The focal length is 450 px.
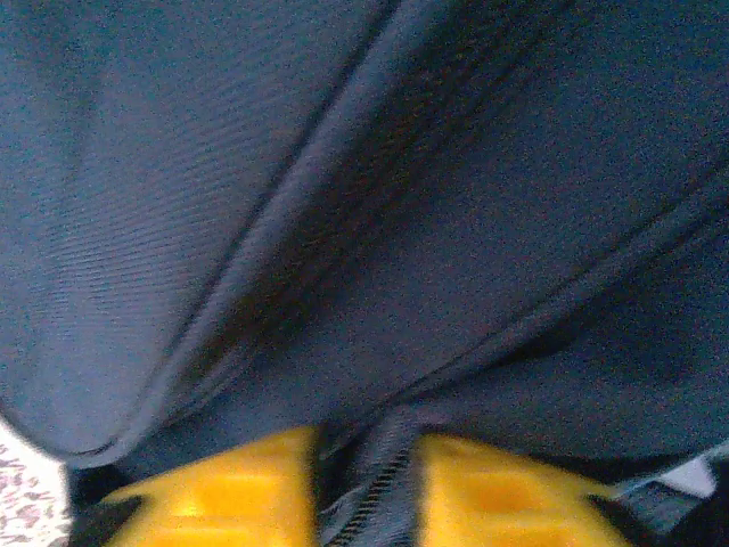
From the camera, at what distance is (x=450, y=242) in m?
0.072

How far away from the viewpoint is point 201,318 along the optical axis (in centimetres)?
8.6

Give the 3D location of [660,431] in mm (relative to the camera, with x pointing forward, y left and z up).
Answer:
(74, -50, -26)

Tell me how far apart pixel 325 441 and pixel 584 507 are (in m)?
0.048

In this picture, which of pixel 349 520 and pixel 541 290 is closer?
pixel 541 290

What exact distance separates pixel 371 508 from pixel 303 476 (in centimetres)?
2.4

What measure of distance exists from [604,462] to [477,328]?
0.035 m

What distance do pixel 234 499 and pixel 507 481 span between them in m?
0.044

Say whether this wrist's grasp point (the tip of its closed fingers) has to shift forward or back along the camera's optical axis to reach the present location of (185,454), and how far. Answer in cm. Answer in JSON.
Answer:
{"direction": "forward", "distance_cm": 2.3}

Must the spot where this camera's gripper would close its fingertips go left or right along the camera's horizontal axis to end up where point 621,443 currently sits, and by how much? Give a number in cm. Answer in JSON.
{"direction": "right", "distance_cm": 4.4}

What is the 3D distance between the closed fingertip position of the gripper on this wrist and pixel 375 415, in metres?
0.012

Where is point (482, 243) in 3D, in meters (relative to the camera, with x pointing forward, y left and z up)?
(0.071, -0.019, 0.006)

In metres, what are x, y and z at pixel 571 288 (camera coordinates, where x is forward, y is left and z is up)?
(0.068, -0.032, -0.002)

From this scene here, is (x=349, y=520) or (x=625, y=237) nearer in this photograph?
(x=625, y=237)

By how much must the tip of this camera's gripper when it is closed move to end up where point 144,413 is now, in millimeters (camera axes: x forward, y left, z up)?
(9, 52, 4)

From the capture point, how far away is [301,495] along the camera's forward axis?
73mm

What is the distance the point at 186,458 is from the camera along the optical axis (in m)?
0.116

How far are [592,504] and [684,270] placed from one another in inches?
1.45

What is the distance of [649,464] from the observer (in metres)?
0.077

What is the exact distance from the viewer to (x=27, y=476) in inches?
23.36

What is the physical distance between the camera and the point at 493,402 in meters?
0.079

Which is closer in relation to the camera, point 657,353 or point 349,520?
point 657,353

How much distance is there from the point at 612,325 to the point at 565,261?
0.66 inches

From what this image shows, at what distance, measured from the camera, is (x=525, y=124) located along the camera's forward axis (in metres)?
0.063

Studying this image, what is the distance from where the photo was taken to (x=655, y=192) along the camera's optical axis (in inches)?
2.38
